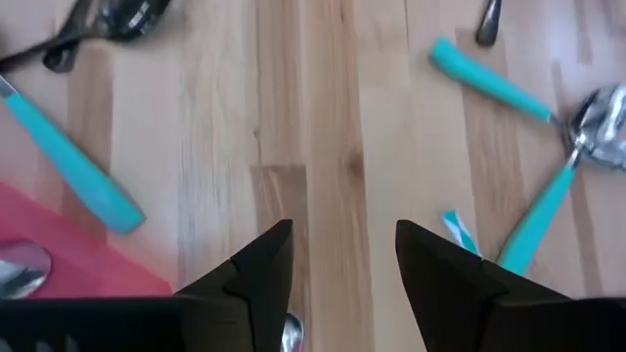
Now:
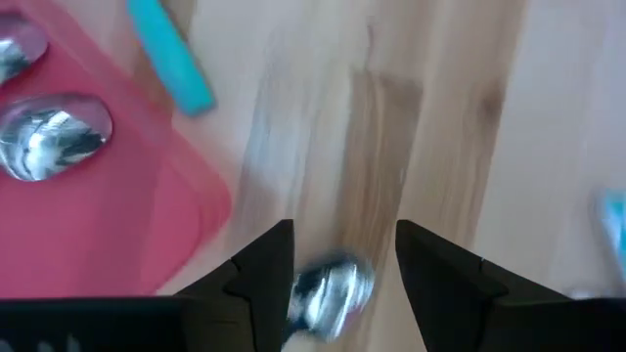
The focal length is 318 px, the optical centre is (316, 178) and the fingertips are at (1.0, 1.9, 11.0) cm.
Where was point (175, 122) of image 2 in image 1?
[110, 241]
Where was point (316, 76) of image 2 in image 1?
[222, 177]
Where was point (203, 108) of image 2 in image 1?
[136, 224]
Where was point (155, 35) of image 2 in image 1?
[76, 172]
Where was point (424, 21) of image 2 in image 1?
[292, 117]
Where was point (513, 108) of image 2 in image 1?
[371, 161]
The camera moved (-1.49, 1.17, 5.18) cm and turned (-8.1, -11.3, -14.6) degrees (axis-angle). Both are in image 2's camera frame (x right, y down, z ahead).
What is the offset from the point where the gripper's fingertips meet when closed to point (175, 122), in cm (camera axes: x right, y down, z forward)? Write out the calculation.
In image 1: (110, 241)
Lens distortion: small
Without the rotation = (110, 241) rotated by (8.1, 11.3, 14.6) degrees = (188, 151)
Shift in y = 151 − 122 = 29 px
Pixels from centre = 151 − 178 = -27 px
Depth = (focal length × move down − pixels from centre × move ahead) ÷ shift = (318 × 1.17 − (-27) × 5.18) ÷ 29 = (372.06 − (-139.86)) ÷ 29 = 511.92 ÷ 29 = 17.7 cm
Right of the camera = (x − centre x) × depth ÷ focal length = (175 − 316) × 17.7 ÷ 318 = -7.8 cm
Down from the camera = (y − centre y) × depth ÷ focal length = (122 − 178) × 17.7 ÷ 318 = -3.1 cm
From the fingertips = (right, down, depth) − fingertips = (-7.8, -3.1, 17.7) − (1.0, 1.9, 11.0) = (-8.8, -5.0, 6.7) cm
Is that point where the fingertips would close? no
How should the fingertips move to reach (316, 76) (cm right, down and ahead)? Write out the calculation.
In image 1: (222, 177)
Lens distortion: small
Without the rotation = (222, 177) rotated by (8.1, 11.3, 14.6) degrees = (295, 117)
Shift in y = 117 − 76 = 41 px
Pixels from centre = 117 − 178 = -61 px
Depth = (focal length × move down − pixels from centre × move ahead) ÷ shift = (318 × 1.17 − (-61) × 5.18) ÷ 41 = (372.06 − (-315.98)) ÷ 41 = 688.04 ÷ 41 = 16.8 cm
Right of the camera = (x − centre x) × depth ÷ focal length = (316 − 316) × 16.8 ÷ 318 = 0.0 cm
Down from the camera = (y − centre y) × depth ÷ focal length = (76 − 178) × 16.8 ÷ 318 = -5.4 cm
From the fingertips = (right, down, depth) − fingertips = (0.0, -5.4, 16.8) − (1.0, 1.9, 11.0) = (-1.0, -7.3, 5.8) cm
Is that point where the fingertips would close? no
